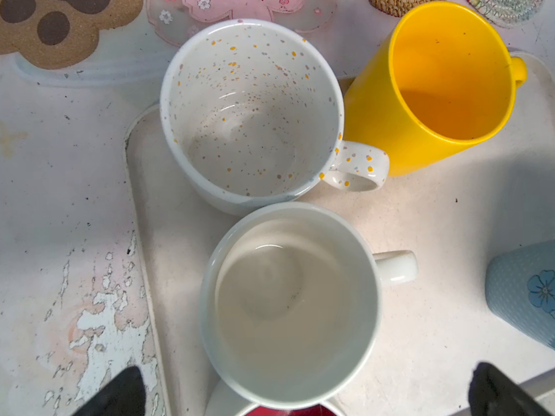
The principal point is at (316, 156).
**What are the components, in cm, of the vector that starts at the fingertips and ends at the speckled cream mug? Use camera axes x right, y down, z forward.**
-4.1, -10.7, 13.9

